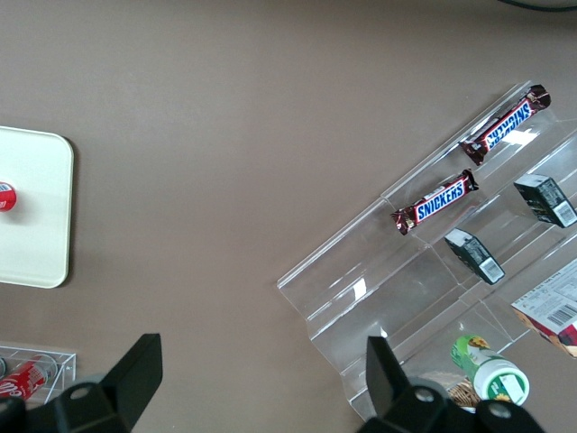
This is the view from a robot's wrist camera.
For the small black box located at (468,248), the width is 32 mm.
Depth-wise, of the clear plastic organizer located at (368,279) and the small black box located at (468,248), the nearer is the small black box.
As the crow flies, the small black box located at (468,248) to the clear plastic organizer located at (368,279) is 179 mm.
